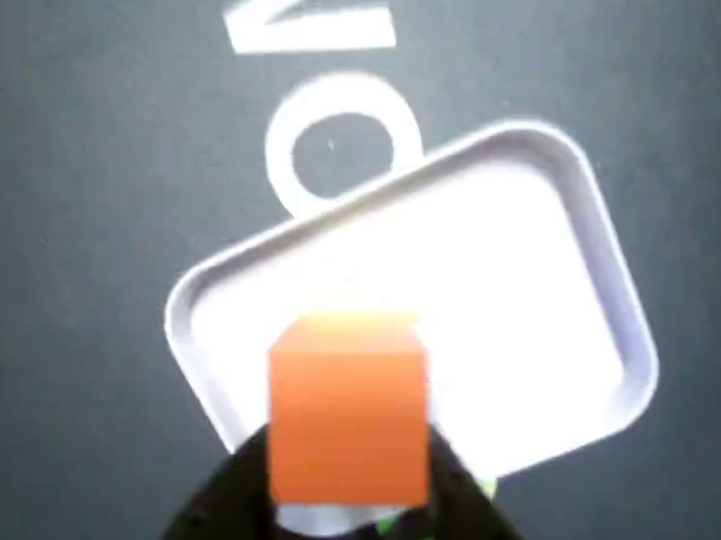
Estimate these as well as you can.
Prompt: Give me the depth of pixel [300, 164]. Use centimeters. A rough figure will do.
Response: 12 centimeters.

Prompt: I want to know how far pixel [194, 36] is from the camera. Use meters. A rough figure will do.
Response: 0.12 meters.

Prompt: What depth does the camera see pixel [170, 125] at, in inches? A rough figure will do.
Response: 5 inches.

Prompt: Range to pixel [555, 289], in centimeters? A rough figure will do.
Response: 12 centimeters.

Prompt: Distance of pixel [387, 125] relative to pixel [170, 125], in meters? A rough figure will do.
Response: 0.06 meters.

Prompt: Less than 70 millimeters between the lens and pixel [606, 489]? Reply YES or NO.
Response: NO.

